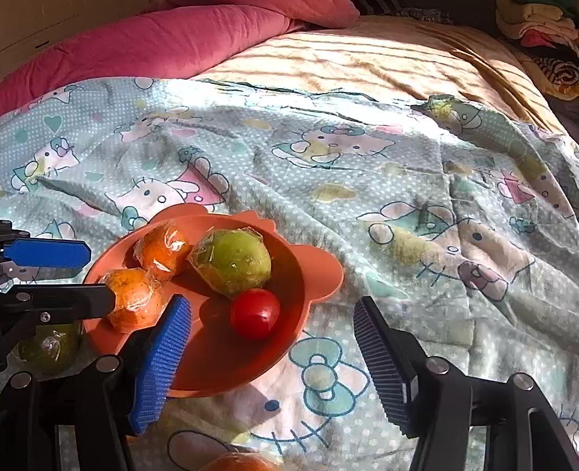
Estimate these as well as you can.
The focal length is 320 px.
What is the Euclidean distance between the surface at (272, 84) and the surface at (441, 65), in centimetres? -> Estimated: 39.7 centimetres.
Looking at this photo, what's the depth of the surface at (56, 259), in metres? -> I'd say 0.161 metres.
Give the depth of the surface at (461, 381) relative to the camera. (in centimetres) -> I'd say 6.5 centimetres.
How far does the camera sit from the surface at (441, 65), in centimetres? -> It's about 56.9 centimetres away.
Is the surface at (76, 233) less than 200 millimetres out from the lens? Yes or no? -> No
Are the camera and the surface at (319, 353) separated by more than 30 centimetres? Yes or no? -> No
